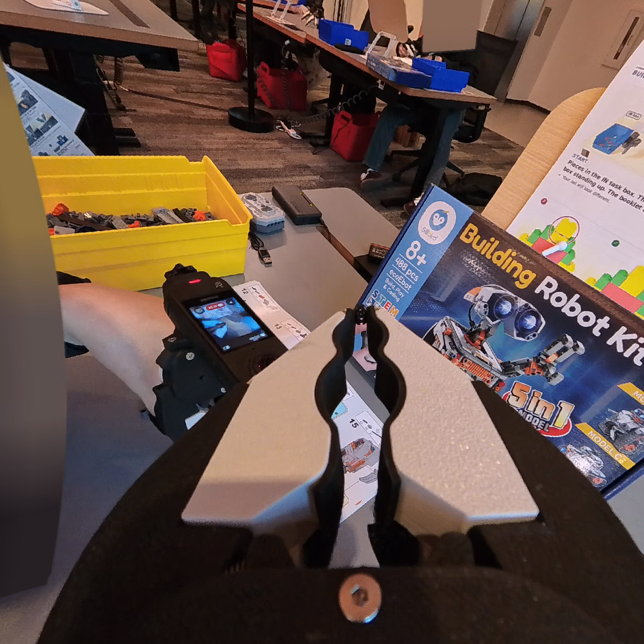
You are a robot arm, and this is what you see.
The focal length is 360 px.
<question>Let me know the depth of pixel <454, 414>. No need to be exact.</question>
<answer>0.08 m</answer>
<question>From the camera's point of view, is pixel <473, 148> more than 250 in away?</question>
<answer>No</answer>
